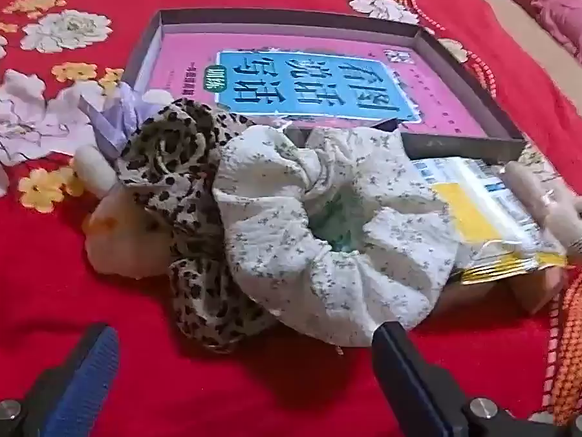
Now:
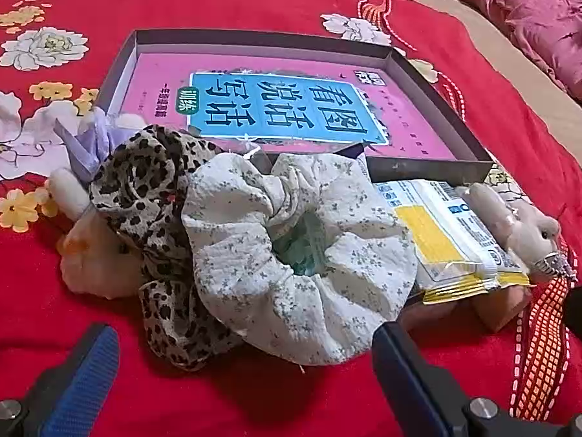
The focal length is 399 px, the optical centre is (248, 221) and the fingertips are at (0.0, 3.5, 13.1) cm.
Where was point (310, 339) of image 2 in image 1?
[349, 318]
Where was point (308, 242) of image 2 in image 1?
[345, 218]
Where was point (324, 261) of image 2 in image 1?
[363, 237]
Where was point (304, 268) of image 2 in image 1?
[341, 244]
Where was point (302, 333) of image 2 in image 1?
[341, 312]
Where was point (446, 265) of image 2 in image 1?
[484, 243]
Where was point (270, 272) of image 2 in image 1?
[307, 248]
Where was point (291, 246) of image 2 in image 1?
[327, 223]
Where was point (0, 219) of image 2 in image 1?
[23, 199]
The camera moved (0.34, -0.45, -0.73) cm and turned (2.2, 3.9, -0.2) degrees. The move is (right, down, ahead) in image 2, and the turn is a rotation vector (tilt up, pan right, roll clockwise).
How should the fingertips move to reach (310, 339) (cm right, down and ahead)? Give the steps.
Same point in image 1: (349, 318)
Lens distortion: too large to triangulate
Depth ≈ 14.8 cm
Right of the camera ≈ 2.4 cm
Down from the camera ≈ 4.6 cm
From the fingertips = (right, down, depth) - fingertips = (2.4, 4.6, 14.8) - (0.0, 3.5, 13.1) = (2.4, 1.1, 1.7) cm
Between the fingers? maybe
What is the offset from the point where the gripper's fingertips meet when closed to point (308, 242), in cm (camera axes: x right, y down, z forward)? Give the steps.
Same point in image 1: (345, 218)
Lens distortion: small
Without the rotation = (345, 218) rotated by (-2.2, -3.9, 0.2) degrees = (317, 234)
Disparity in x = 317 - 308 = 9 px, too small to triangulate
Depth ≈ 18.1 cm
Right of the camera = (x - centre x) · depth / focal length = (308 - 248) · 18.1 / 399 = 2.7 cm
Down from the camera = (y - centre y) · depth / focal length = (242 - 221) · 18.1 / 399 = 1.0 cm
From the fingertips = (right, down, depth) - fingertips = (2.7, 1.0, 18.1) - (0.0, 3.5, 13.1) = (2.7, -2.5, 5.0) cm
Between the fingers? no
